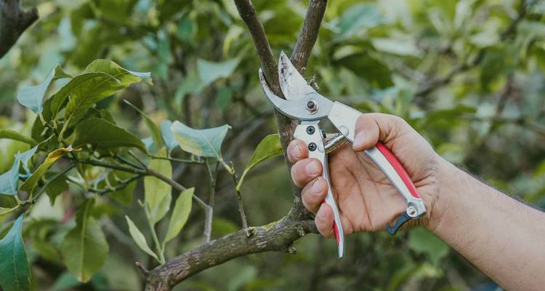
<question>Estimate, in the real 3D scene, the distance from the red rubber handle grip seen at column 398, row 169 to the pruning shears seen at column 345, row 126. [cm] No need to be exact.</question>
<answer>6 centimeters</answer>
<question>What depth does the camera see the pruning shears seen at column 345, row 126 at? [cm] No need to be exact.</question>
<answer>86 centimeters</answer>
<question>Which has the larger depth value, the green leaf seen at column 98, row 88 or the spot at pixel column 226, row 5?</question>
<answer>the spot at pixel column 226, row 5</answer>
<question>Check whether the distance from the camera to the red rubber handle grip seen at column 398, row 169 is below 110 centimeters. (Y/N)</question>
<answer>Y</answer>
